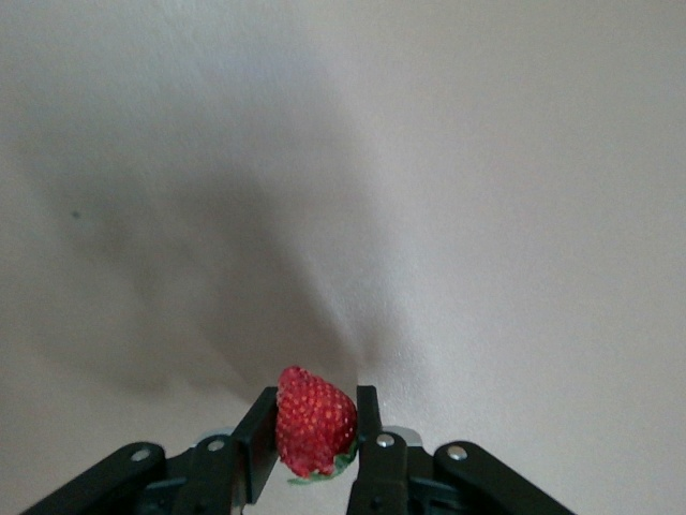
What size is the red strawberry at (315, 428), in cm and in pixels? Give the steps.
Physical span ≈ 3.1 cm
Edge pixels: (314, 479), (317, 377)
Apparent span = √((317 − 314)² + (479 − 377)²) = 102 px
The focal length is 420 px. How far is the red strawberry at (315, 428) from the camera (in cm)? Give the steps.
Distance from the camera = focal length × physical span ÷ apparent span = 420 × 3.1 ÷ 102 = 12.8 cm
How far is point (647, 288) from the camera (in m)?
0.187
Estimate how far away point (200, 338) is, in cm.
16.0
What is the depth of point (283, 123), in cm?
16.1
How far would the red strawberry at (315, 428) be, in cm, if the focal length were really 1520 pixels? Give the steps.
Distance from the camera = focal length × physical span ÷ apparent span = 1520 × 3.1 ÷ 102 = 46.2 cm
